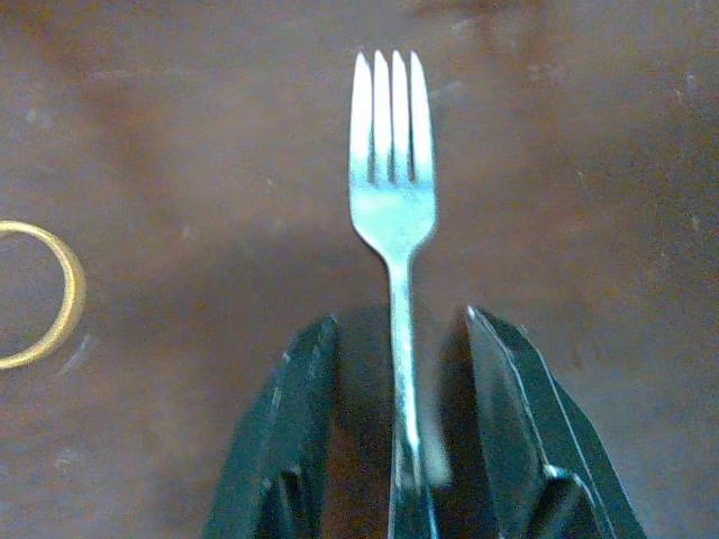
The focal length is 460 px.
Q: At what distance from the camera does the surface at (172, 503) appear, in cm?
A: 10.5 centimetres
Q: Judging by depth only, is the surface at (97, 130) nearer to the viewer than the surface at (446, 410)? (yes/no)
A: no
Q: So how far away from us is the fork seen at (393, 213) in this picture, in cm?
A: 11.4 centimetres
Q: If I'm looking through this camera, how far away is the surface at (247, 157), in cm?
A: 13.0 centimetres
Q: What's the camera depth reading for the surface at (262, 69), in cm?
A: 14.0 centimetres
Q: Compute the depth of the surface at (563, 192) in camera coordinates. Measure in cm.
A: 12.1 centimetres
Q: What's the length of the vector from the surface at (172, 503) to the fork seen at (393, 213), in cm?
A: 8.5 centimetres
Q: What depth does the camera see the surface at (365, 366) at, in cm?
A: 11.0 centimetres
